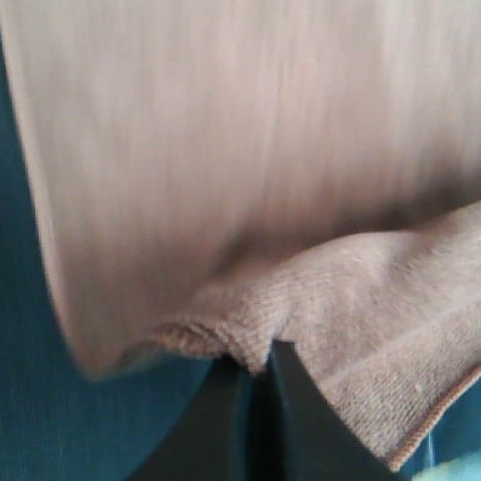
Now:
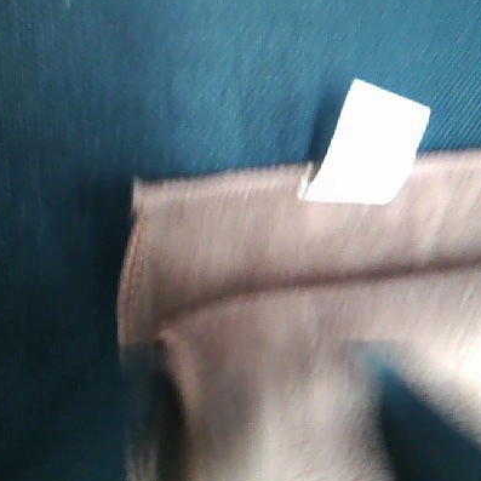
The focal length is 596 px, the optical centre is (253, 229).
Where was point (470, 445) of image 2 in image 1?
on the gripper
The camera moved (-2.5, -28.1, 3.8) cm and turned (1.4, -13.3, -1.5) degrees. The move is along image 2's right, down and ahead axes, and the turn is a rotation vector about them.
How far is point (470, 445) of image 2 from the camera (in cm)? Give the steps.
Match in image 1: it moves with the camera, so can't triangulate
Estimated depth ≈ 9.8 cm
